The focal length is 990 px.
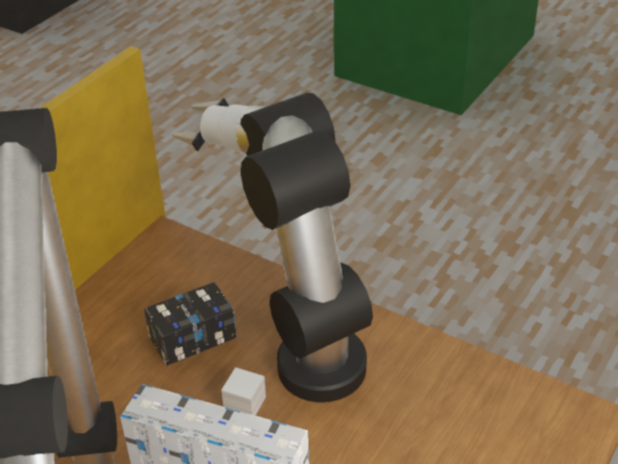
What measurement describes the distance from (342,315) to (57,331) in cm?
43.3

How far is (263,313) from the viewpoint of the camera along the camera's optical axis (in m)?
1.613

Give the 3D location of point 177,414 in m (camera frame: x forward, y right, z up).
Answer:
(1.077, -0.143, -0.198)

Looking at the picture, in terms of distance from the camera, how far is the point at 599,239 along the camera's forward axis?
2828 millimetres

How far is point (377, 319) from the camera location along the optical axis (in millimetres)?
1596

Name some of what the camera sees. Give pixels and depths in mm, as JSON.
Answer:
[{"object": "block", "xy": [244, 391], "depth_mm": 1426}]

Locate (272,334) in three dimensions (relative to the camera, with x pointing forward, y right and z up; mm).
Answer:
(1576, -58, -164)

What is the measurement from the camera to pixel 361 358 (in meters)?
1.486

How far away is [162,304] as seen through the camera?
1541mm

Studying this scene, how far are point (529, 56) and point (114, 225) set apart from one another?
7.568 feet

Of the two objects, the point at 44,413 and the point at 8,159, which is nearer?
the point at 44,413

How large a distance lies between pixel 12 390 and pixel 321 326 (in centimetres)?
62.9

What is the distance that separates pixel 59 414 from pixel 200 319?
69.7cm

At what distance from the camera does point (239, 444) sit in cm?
104.4

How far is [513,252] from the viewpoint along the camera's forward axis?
2793 millimetres

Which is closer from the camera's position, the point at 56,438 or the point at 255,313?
the point at 56,438

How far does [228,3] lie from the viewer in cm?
397.9

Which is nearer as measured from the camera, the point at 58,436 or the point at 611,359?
the point at 58,436
